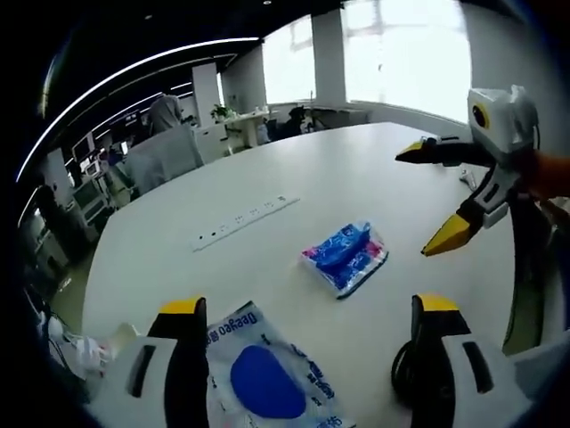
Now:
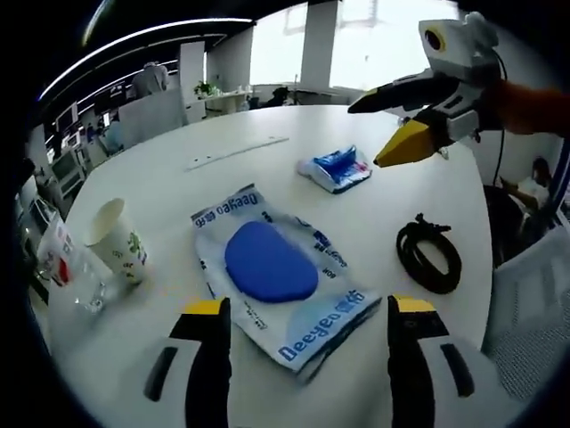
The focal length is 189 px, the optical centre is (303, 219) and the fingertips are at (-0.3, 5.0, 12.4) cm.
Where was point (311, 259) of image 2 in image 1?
[302, 387]
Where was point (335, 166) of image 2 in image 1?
[342, 262]
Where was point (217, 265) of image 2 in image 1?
[225, 385]
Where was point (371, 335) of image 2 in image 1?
out of view
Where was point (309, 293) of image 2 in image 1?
[297, 415]
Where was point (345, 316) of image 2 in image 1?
out of view
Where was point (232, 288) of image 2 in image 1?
[238, 405]
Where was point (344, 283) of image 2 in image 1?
[327, 411]
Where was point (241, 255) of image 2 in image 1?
[243, 380]
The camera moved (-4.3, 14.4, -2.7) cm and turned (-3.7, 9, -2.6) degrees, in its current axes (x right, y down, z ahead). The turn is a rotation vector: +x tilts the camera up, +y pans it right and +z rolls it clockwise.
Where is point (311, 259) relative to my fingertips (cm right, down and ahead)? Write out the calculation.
Same point in image 1: (302, 387)
Lens distortion: too large to triangulate
Depth by eye ≈ 19.2 cm
Right of the camera = (x - centre x) × depth / focal length = (311 - 303) × 19.2 / 189 = 0.8 cm
Down from the camera = (y - centre y) × depth / focal length = (259 - 219) × 19.2 / 189 = 4.1 cm
Offset = (right, down, depth) - fingertips = (0.8, 4.1, 19.2) - (-0.3, 5.0, 12.4) = (1.1, -0.9, 6.8) cm
Is that point where the fingertips would close? no
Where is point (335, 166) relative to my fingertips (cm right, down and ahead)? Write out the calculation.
Same point in image 1: (342, 262)
Lens distortion: small
With the camera's turn undone = (342, 262) rotated by (3.7, -9, 2.6) degrees = (310, 250)
Disparity in y = 250 - 166 = 84 px
Pixels from centre = 250 - 219 = 31 px
Depth = (focal length × move down - pixels from centre × move ahead) / disparity = (189 × 14.4 - 31 × (-2.7)) / 84 = (2721.6 - (-83.7)) / 84 = 2805.3 / 84 = 33.4 cm
Right of the camera ≈ 5.8 cm
Down from the camera ≈ -9.7 cm
Offset = (right, down, depth) - fingertips = (5.8, -9.7, 33.4) - (-0.3, 5.0, 12.4) = (6.1, -14.7, 21.0) cm
Is that point where the fingertips would close? no
